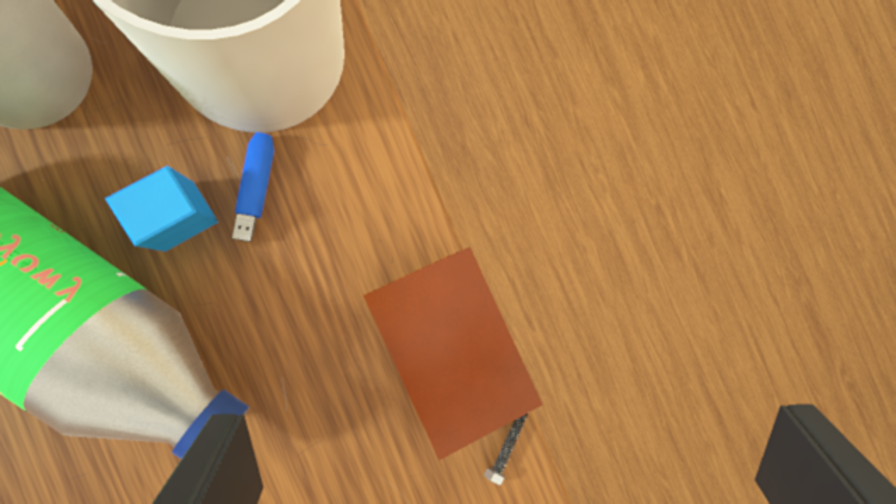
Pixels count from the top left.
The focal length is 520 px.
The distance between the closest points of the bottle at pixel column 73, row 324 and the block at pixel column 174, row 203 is 0.013 m.
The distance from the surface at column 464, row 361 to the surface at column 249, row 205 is 0.123 m.
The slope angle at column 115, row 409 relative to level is 30 degrees.
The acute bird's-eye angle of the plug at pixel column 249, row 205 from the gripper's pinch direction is 80 degrees.
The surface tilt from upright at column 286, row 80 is 0 degrees.
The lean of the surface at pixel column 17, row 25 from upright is 2 degrees.
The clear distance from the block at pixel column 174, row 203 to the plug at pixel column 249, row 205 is 0.009 m.
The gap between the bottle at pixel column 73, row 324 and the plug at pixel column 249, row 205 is 0.040 m.
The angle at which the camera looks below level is 80 degrees.
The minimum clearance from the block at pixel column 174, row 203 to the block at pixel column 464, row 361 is 0.078 m.
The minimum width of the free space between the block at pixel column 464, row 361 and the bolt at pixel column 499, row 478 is 0.010 m.
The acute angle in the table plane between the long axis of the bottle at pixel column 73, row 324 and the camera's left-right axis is 36 degrees.
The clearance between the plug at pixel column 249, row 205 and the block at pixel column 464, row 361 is 0.059 m.
